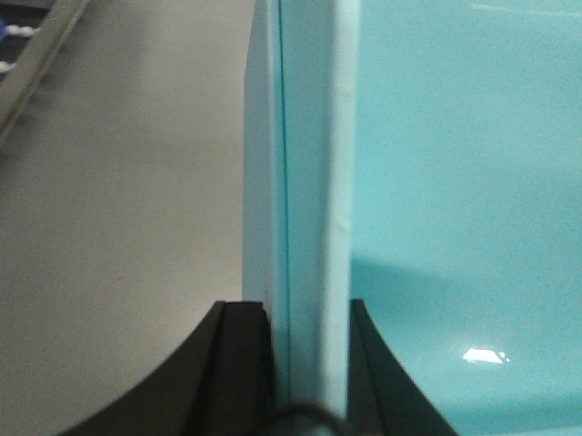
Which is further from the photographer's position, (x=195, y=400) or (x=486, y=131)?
(x=486, y=131)

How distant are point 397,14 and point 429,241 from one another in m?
0.085

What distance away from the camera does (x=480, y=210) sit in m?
0.179

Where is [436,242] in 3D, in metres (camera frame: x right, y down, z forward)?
(0.060, 0.017, 0.174)

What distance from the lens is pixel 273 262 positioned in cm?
9.8

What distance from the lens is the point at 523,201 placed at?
0.607ft

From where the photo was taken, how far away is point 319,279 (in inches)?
2.90

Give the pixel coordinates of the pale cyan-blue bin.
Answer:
(313,164)

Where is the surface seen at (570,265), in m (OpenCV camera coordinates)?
(0.122, 0.029, 0.190)

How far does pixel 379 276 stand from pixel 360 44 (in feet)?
0.282

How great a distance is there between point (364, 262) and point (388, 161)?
0.040m

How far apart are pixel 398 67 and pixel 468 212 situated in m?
0.063

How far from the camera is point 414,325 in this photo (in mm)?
172

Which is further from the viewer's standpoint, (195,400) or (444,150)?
(444,150)

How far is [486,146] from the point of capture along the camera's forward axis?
18.1 cm

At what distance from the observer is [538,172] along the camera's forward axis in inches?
7.37

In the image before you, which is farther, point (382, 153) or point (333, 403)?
point (382, 153)

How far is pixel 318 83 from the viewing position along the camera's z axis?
0.257ft
